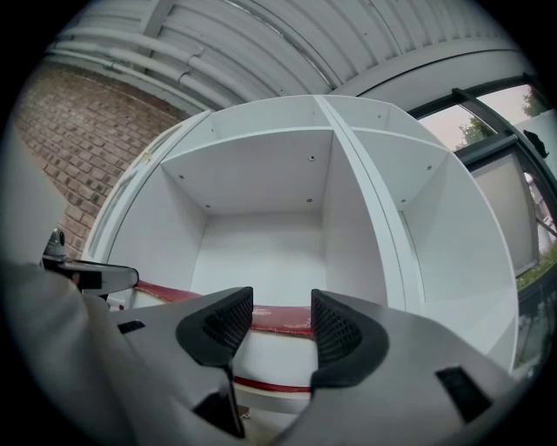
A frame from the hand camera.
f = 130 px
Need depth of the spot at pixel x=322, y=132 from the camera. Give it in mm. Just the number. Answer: 199
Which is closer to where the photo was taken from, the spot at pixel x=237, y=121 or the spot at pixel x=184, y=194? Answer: spot at pixel x=184, y=194
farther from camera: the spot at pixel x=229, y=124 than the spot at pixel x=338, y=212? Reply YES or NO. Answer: YES
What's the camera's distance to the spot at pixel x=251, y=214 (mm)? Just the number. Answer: 440
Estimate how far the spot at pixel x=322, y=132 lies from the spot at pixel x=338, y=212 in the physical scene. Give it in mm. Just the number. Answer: 144
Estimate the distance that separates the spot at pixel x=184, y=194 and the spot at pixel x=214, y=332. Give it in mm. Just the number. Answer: 406
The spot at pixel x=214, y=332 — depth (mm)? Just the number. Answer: 64
